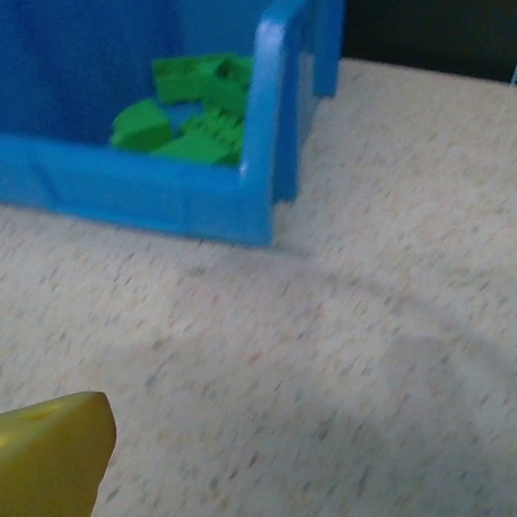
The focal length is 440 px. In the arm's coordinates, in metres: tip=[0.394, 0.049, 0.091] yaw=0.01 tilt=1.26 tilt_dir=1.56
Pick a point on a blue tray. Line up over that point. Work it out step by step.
Blue tray: pixel (60, 49)
Spot straight below the gripper: below the picture
Gap right in the picture ~ -0.147 m
Gap up in the picture ~ 0.206 m
Picture right, in the arm's axes = (cos(yaw), sin(yaw)) = (cos(0.01), sin(0.01)) = (1.000, 0.010)
Picture up, in the arm's axes = (-sin(yaw), cos(yaw)) = (-0.010, 1.000)
Move = gap right * picture right + gap up * picture up = -0.147 * (1.000, 0.010) + 0.206 * (-0.010, 1.000) = (-0.149, 0.205) m
Target = tip + move = (0.394, 0.049) + (-0.149, 0.205) = (0.245, 0.254) m
Distance to move = sqrt((-0.149)**2 + 0.205**2) = 0.253 m
Lined up to begin with (within 0.02 m)? 0.253 >= 0.02, so no
